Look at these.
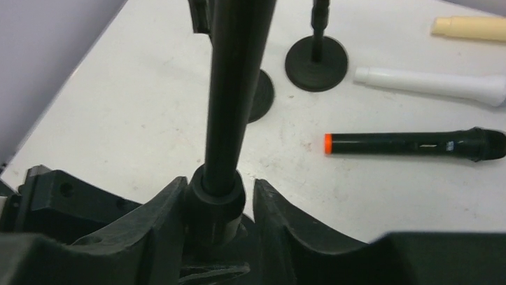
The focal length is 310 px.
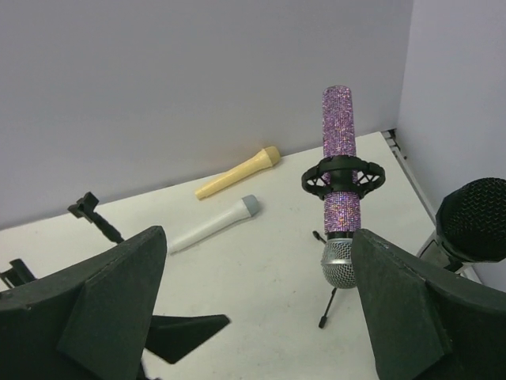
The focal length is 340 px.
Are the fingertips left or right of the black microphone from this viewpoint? left
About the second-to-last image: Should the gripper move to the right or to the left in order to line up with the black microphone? right
